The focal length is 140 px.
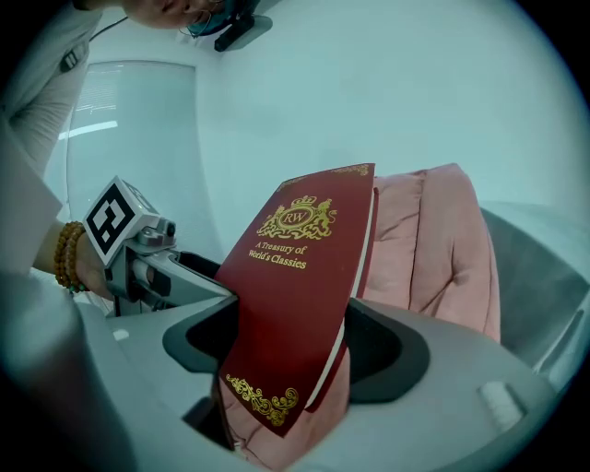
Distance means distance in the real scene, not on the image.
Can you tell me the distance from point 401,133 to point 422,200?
0.40m

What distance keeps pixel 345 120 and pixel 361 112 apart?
93 millimetres

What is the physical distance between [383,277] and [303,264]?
1.207 ft

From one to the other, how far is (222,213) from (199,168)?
0.46m

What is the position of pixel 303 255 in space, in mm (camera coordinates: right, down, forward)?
(7, 16, 96)

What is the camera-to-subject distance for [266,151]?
911 mm

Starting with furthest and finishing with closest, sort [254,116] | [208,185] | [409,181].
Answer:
[208,185] > [254,116] > [409,181]

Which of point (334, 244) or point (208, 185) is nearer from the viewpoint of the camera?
point (334, 244)

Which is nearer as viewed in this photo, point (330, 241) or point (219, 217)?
point (330, 241)

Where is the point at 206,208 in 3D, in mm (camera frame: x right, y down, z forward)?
(-784, -211, 1123)

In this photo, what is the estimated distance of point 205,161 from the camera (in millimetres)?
1041

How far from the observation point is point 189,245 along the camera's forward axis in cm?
103.4

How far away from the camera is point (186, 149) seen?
0.90 m

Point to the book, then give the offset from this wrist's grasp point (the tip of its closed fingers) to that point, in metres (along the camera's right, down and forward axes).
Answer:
[289, 296], offset (0.004, -0.013, -0.024)

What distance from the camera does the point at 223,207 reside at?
1238mm

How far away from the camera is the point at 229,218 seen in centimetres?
129.4

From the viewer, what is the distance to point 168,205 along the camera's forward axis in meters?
0.87

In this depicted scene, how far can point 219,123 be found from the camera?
3.463 feet
